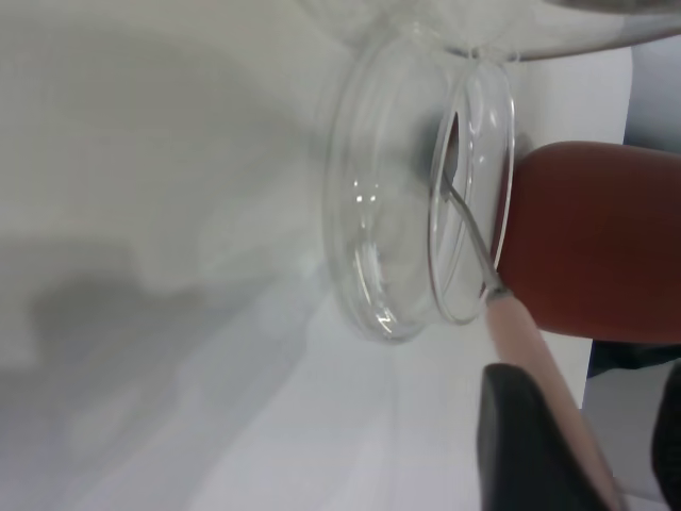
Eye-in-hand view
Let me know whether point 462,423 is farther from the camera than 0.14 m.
Yes.
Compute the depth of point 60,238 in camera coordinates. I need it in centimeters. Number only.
10.2
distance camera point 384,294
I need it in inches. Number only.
8.3
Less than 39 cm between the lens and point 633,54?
No.
